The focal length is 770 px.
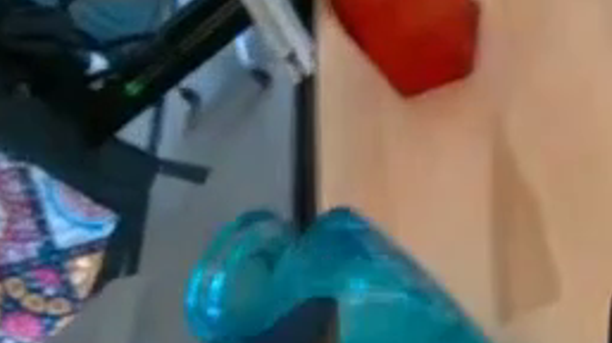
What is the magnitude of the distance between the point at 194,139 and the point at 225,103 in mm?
157

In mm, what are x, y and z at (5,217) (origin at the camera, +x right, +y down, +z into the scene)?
(-793, 126, 2175)

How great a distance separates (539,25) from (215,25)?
33.1cm

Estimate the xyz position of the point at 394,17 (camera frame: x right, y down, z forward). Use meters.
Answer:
(0.047, -0.080, 0.402)

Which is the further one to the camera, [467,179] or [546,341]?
[467,179]

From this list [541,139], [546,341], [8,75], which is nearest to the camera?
[546,341]

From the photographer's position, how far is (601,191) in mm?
316

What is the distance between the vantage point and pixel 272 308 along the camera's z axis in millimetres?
239

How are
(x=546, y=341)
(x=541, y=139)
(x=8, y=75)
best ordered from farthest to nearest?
(x=8, y=75) → (x=541, y=139) → (x=546, y=341)

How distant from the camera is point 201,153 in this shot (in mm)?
2468

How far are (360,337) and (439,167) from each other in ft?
0.56

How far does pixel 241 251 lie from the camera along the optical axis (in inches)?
9.86

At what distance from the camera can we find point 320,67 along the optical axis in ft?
1.76

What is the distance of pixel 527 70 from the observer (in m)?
0.39

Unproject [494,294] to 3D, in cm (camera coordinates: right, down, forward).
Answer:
(8.3, 5.4, 33.2)

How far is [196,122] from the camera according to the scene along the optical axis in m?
2.60

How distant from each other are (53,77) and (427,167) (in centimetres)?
42.2

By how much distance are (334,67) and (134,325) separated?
320mm

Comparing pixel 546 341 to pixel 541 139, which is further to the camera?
pixel 541 139

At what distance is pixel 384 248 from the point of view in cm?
26.6

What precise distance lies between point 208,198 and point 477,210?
195.8 centimetres

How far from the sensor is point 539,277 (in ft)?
1.04

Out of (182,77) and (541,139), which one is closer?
(541,139)
